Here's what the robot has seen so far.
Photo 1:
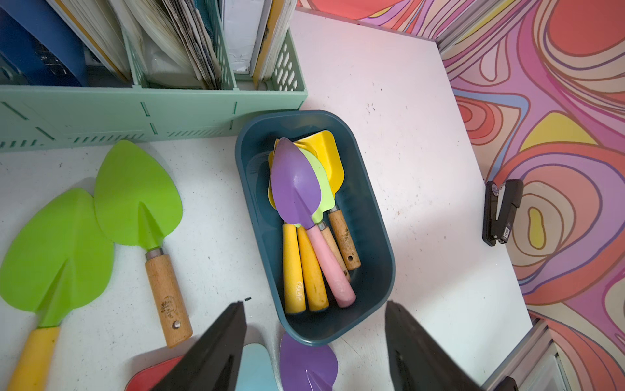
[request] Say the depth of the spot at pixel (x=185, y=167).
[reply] 26.3 centimeters
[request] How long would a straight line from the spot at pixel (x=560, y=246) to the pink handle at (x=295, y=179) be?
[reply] 63.2 centimeters
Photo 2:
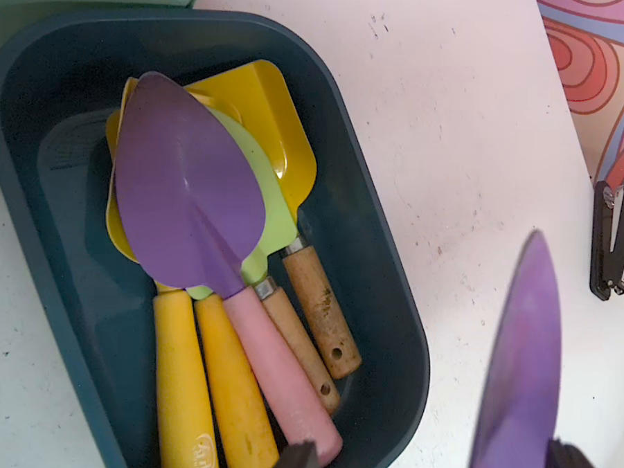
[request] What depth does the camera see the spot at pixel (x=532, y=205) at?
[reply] 47.5 centimeters
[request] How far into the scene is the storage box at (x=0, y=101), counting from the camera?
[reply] 20.7 centimeters
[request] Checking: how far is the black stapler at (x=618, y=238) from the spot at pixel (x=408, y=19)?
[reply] 35.2 centimeters
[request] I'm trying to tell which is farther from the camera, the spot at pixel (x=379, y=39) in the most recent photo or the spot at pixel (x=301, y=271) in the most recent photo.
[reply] The spot at pixel (x=379, y=39) in the most recent photo
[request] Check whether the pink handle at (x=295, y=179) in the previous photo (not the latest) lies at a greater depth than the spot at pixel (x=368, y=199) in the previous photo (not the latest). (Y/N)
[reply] N
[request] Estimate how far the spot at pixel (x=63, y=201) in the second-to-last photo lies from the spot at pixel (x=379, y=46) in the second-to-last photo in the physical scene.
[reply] 56.3 centimeters
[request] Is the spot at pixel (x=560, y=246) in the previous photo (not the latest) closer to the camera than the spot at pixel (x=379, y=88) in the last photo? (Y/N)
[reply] N
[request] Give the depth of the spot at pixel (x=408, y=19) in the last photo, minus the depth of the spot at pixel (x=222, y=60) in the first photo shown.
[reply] 18.5 centimeters
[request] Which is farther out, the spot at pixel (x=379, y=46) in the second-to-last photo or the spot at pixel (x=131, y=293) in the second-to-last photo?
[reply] The spot at pixel (x=379, y=46) in the second-to-last photo
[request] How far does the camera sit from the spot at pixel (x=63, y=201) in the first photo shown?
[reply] 19.9 centimeters
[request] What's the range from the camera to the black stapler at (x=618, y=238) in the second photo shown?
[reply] 50.0 centimeters
